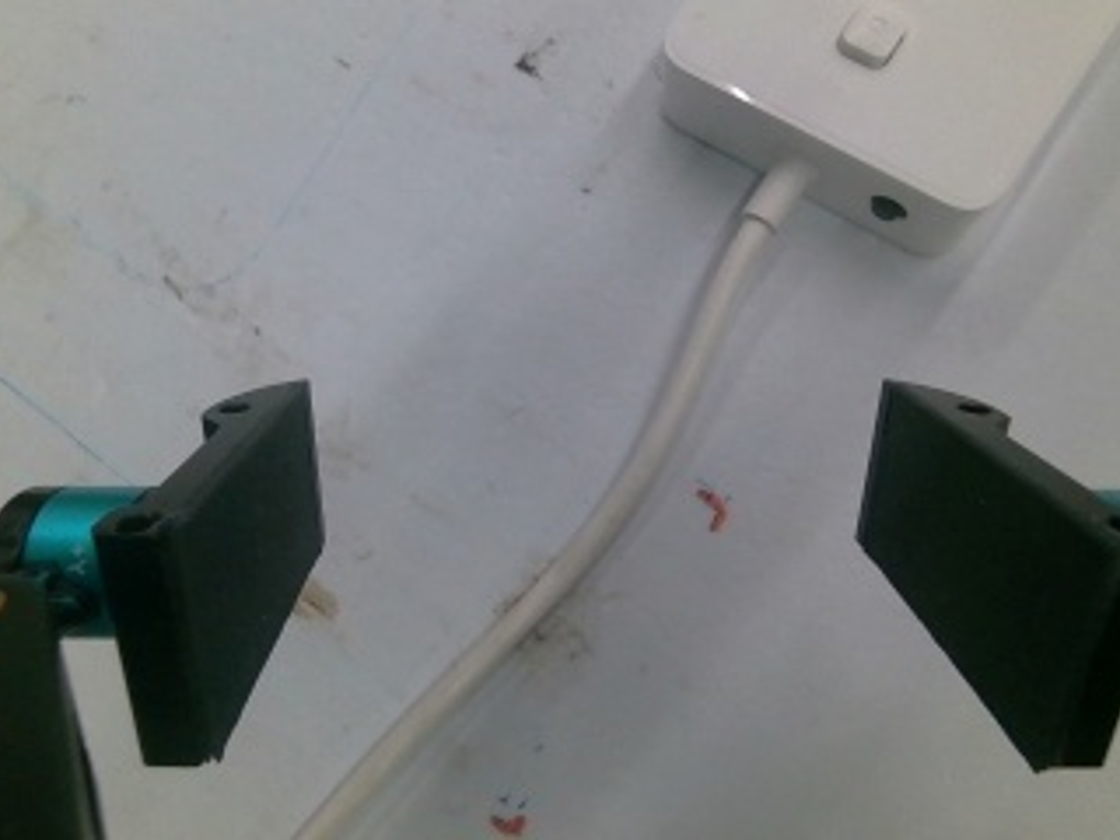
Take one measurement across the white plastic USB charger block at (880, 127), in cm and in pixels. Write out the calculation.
True size ≈ 8.4 cm
Opposite edges: (680, 127), (1051, 127)
Size in pixels = 1051 - 680 = 371 px
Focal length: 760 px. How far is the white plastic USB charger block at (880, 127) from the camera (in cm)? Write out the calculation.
Depth = focal length · true size / size in pixels = 760 · 8.4 / 371 = 17.2 cm
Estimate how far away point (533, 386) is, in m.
0.207
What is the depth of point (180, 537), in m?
0.072
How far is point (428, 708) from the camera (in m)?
0.200
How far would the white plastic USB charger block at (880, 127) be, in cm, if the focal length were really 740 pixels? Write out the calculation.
Depth = focal length · true size / size in pixels = 740 · 8.4 / 371 = 16.8 cm
